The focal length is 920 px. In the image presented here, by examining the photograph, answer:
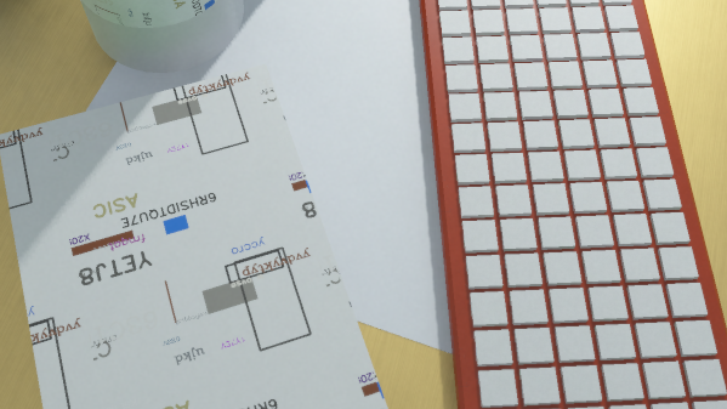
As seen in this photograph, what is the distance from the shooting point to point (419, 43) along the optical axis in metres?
0.529

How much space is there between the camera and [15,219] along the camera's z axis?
1.455ft

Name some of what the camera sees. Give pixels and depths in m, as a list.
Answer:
- keyboard (564, 194): 0.463 m
- book (187, 290): 0.426 m

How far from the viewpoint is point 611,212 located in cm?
46.2

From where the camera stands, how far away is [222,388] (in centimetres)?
40.5

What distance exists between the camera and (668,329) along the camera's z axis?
0.430 m

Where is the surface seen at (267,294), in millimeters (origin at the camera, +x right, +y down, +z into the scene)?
(-44, 41, 425)

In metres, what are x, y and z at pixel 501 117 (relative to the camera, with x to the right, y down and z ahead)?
(0.073, -0.046, 0.485)

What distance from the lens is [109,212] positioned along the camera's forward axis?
445 mm

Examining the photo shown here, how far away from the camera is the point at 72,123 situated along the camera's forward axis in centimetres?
46.9

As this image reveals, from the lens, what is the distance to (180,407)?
40.1cm
